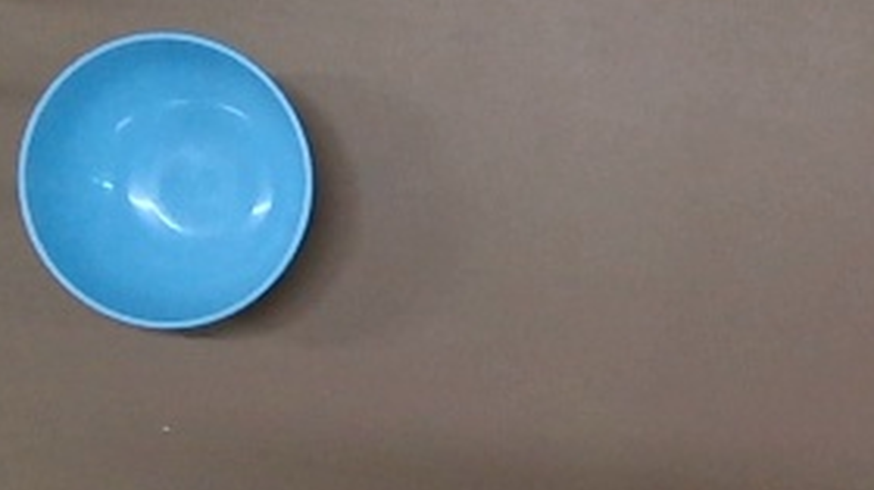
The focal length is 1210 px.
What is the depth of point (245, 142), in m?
0.582
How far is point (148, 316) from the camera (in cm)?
56.1
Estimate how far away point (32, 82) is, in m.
0.598
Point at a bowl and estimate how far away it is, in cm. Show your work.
Pixel: (163, 179)
Endpoints: (165, 32), (165, 329)
Apparent span = 329 - 32 = 297 px
Actual span ≈ 13.7 cm
Distance = focal length × actual span / apparent span = 1210 × 13.7 / 297 = 55.8 cm
